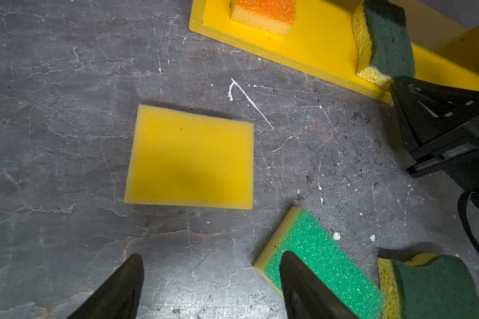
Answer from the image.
- Suppose the bright green rectangular sponge located at [301, 236] and the yellow foam sponge located at [191, 163] switched positions. On which side of the yellow foam sponge located at [191, 163] would the bright green rectangular sponge located at [301, 236] then be, left or right?
- Left.
- Of the two ends of the x-interval covering the yellow foam sponge located at [191, 163] and the bright green rectangular sponge located at [301, 236], which, left or right, is set by the bright green rectangular sponge located at [301, 236]?
- Right.
